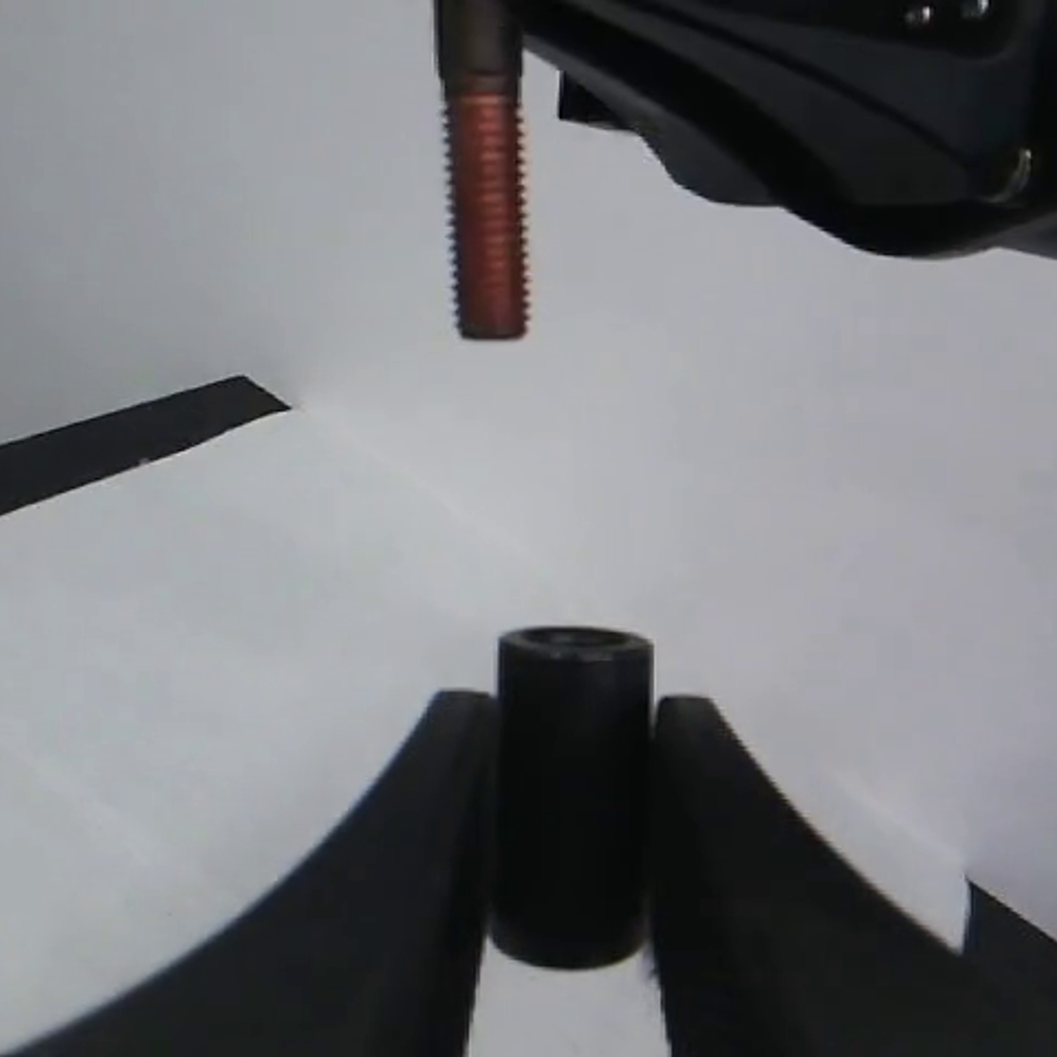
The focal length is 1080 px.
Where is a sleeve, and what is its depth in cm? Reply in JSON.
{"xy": [569, 807], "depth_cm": 11.1}
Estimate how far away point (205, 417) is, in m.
0.788
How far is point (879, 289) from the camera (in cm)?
64.4
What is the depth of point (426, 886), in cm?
7.8
